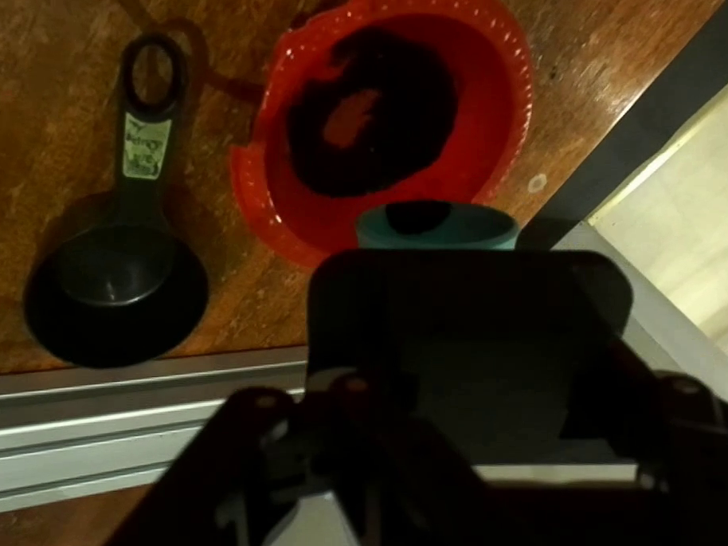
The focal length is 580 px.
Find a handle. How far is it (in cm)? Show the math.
Location: (147, 120)
Edge pixels: (140, 222), (157, 33)
Span in the image = √((157 - 140)² + (222 - 33)²) = 190 px
Real span ≈ 7.7 cm
Distance from the camera = focal length · real span / span in the image = 580 · 7.7 / 190 = 23.5 cm
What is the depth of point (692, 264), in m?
2.247
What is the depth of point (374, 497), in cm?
10.3
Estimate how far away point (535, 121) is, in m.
0.354
